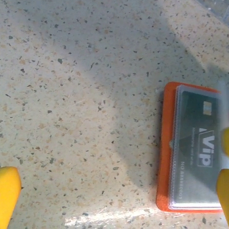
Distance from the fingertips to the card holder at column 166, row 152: 0.077 meters.
